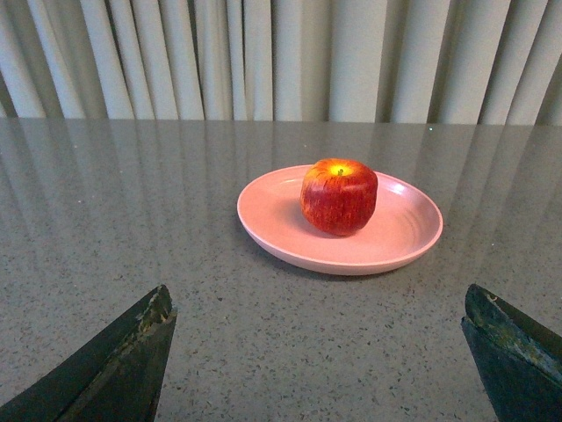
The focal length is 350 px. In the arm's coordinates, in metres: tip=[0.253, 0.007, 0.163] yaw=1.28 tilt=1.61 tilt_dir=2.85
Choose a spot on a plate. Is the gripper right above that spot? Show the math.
Plate: pixel (405, 226)
Where the gripper would land: below the picture
Error right in the picture ~ 0.119 m
Error up in the picture ~ 0.224 m
Picture right, in the arm's axes = (cos(yaw), sin(yaw)) = (cos(1.28), sin(1.28)) = (0.287, 0.958)
Picture up, in the arm's axes = (-sin(yaw), cos(yaw)) = (-0.958, 0.287)
Move = error right * picture right + error up * picture up = 0.119 * (0.287, 0.958) + 0.224 * (-0.958, 0.287) = (-0.180, 0.178) m
New position = tip + move = (0.253, 0.007) + (-0.180, 0.178) = (0.073, 0.185) m
Distance to move = sqrt((-0.180)**2 + 0.178**2) = 0.253 m
Lined up (within 0.02 m)? 0.253 >= 0.02, so no
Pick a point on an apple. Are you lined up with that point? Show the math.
Apple: pixel (338, 192)
Where the gripper would land: below the picture
Error right in the picture ~ 0.042 m
Error up in the picture ~ 0.192 m
Picture right, in the arm's axes = (cos(yaw), sin(yaw)) = (cos(1.28), sin(1.28)) = (0.287, 0.958)
Picture up, in the arm's axes = (-sin(yaw), cos(yaw)) = (-0.958, 0.287)
Move = error right * picture right + error up * picture up = 0.042 * (0.287, 0.958) + 0.192 * (-0.958, 0.287) = (-0.172, 0.095) m
New position = tip + move = (0.253, 0.007) + (-0.172, 0.095) = (0.081, 0.102) m
Distance to move = sqrt((-0.172)**2 + 0.095**2) = 0.196 m
Lined up (within 0.02 m)? 0.196 >= 0.02, so no
